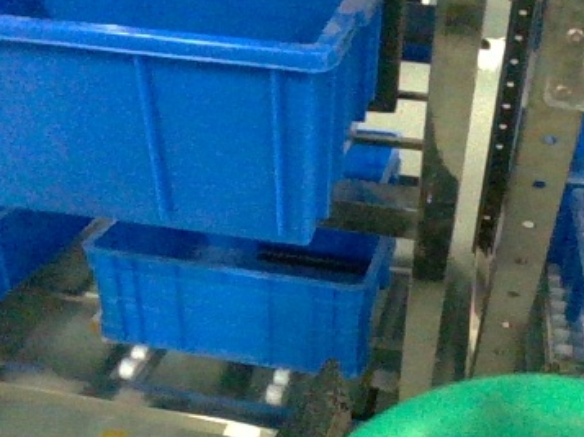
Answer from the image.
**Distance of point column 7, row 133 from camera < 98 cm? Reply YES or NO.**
YES

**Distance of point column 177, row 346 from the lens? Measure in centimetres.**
Somewhere near 98.8 cm.

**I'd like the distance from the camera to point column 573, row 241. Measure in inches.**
Roughly 37.0 in from the viewpoint.

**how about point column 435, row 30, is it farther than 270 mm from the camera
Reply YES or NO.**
YES

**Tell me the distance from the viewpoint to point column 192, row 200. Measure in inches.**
Maybe 20.4 in.

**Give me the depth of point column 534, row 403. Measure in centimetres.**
8.4 cm.

